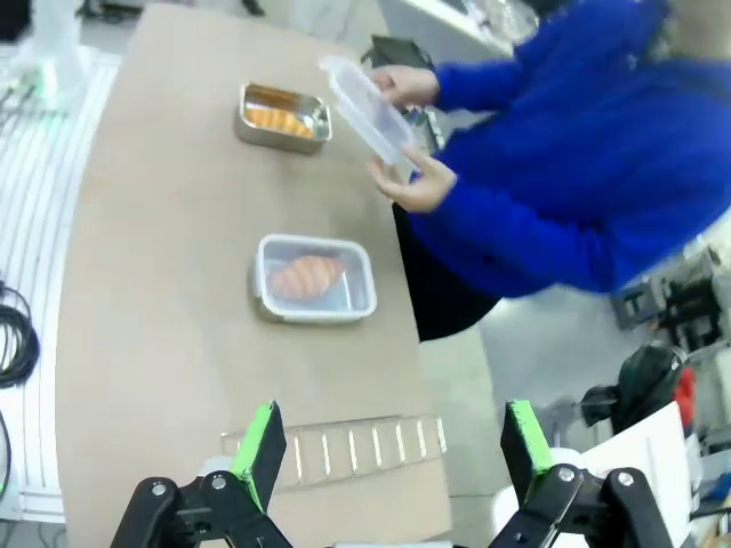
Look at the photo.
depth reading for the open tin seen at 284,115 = 76.1 cm
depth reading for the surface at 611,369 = 272.2 cm
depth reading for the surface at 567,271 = 57.0 cm
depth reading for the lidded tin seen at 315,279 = 64.9 cm
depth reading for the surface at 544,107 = 57.2 cm
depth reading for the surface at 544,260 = 57.8 cm
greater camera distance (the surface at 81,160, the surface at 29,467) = The surface at 81,160
